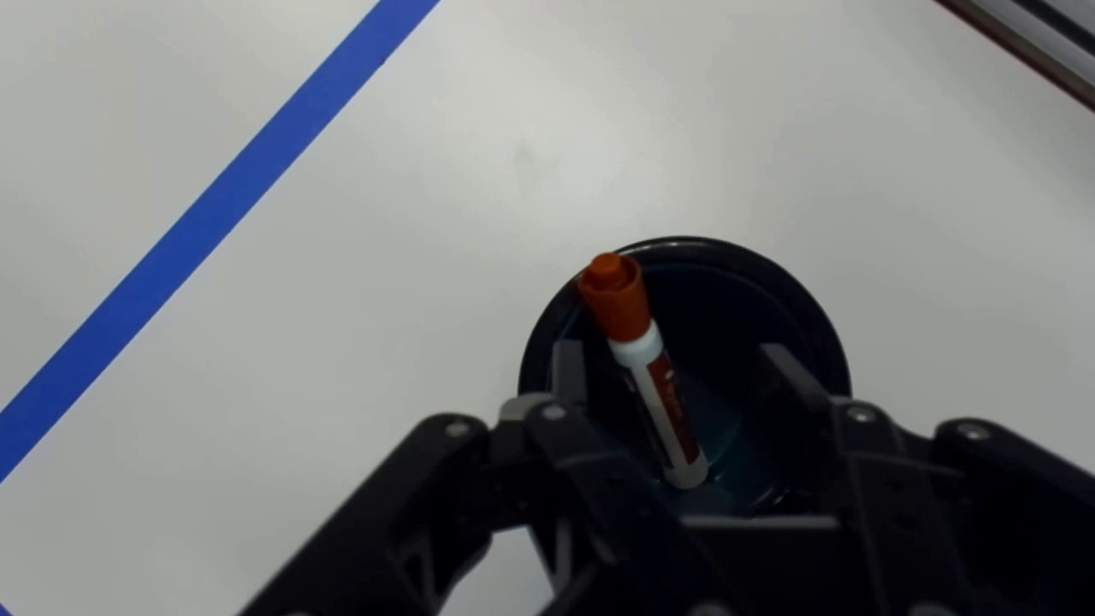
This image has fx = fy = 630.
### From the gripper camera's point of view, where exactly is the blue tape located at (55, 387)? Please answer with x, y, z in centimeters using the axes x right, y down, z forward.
(-23.1, 3.6, 29.2)

